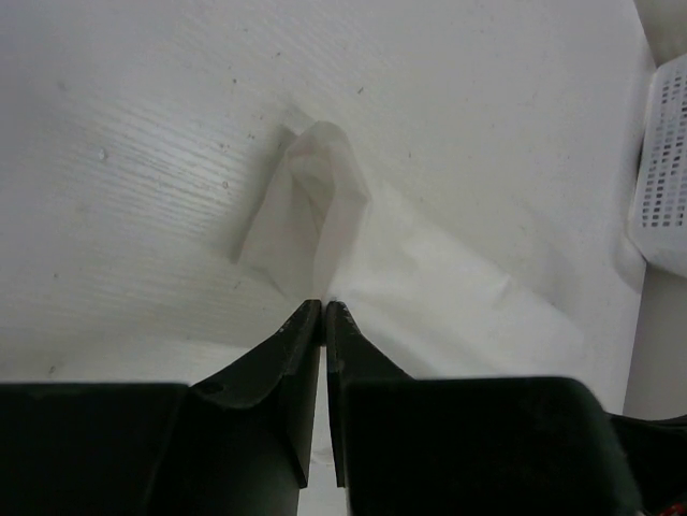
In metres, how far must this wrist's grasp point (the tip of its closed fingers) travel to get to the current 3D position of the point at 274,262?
0.063

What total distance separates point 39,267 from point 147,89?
0.077 metres

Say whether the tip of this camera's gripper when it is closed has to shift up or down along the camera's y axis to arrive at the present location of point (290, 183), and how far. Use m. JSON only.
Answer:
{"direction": "up", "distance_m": 0.056}

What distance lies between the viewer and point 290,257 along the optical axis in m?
0.211

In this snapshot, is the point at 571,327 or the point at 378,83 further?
the point at 571,327

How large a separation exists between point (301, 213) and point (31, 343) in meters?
0.124

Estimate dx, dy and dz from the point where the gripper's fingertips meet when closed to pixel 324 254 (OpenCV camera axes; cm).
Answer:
(-0.1, -2.2, 7.4)

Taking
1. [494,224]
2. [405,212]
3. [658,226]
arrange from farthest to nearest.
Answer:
[658,226]
[494,224]
[405,212]

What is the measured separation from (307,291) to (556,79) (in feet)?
1.169

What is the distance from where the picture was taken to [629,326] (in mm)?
669

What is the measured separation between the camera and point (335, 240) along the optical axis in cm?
22.7

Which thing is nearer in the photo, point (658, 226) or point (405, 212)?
point (405, 212)

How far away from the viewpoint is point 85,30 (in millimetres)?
146

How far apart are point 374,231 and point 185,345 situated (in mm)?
123

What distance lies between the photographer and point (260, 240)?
0.653 feet

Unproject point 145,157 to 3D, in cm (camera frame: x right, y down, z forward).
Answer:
(-7.4, -4.2, 16.3)

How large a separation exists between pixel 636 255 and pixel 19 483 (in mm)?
803

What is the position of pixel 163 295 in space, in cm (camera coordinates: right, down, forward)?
(-7.1, 1.3, 17.2)

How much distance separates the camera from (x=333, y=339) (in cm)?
10.6

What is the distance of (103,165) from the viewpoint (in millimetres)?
153

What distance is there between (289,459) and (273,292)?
123 mm

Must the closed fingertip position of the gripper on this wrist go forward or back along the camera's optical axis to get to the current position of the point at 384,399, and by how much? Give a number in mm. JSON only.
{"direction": "back", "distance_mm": 115}

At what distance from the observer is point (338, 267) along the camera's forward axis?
230 mm

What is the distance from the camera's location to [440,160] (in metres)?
0.290

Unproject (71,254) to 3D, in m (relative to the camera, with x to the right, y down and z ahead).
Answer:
(-0.095, -0.003, 0.149)

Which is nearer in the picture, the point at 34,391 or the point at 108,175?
the point at 34,391

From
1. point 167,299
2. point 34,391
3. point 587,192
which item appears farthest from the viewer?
point 587,192
